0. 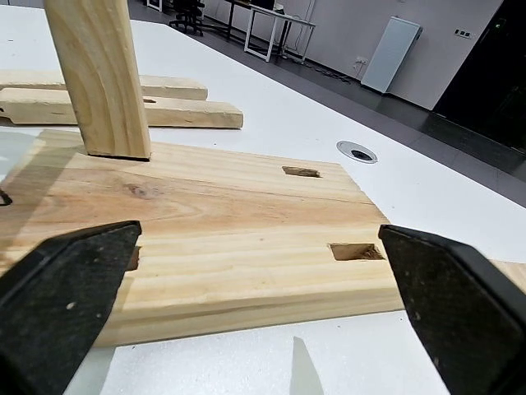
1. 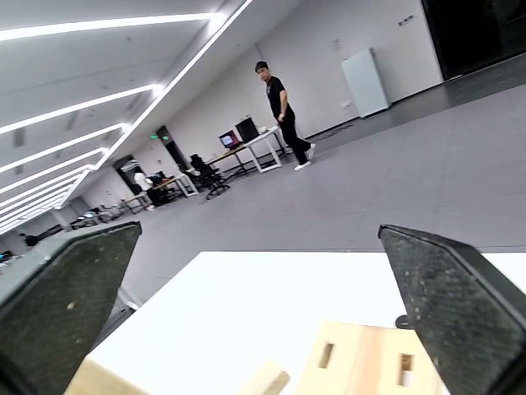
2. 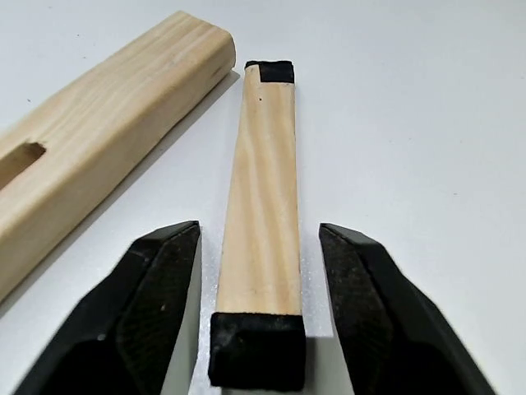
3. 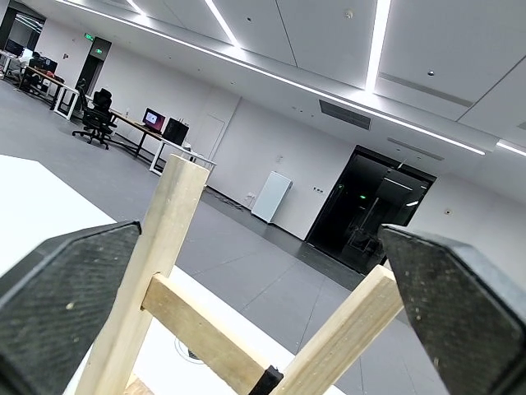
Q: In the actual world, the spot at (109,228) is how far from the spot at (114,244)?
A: 0.5 centimeters.
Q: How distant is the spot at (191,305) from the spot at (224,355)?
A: 4.1 centimeters.
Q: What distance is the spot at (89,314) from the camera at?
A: 6.6 centimeters.
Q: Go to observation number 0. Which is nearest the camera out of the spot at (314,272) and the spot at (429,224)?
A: The spot at (314,272).
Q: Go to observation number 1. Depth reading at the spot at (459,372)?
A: 6.1 centimeters.
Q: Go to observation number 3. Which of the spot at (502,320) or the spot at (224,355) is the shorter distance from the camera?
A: The spot at (502,320).
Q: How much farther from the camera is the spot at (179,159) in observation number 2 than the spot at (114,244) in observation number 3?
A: 4.7 centimeters.
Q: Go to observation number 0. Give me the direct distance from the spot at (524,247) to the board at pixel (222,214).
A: 29.0 centimeters.
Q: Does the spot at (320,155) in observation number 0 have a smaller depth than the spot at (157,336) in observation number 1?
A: Yes.
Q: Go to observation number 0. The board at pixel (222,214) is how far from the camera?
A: 14.2 centimeters.
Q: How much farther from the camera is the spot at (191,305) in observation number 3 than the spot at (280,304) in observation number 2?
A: 10.3 centimeters.
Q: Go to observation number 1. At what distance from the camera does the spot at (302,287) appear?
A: 44.2 centimeters.
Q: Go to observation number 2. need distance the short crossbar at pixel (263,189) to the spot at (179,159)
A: 5.1 centimeters.
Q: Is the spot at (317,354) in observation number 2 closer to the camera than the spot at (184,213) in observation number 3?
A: Yes.
